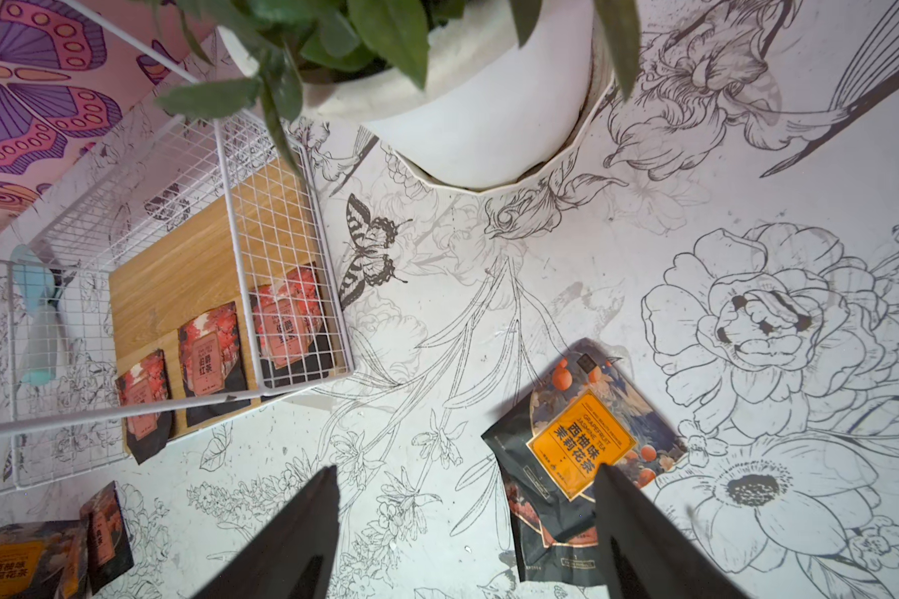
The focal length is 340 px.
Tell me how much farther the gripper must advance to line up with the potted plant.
5.7 centimeters

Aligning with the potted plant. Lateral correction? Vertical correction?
left by 0.2 centimeters; up by 9.7 centimeters

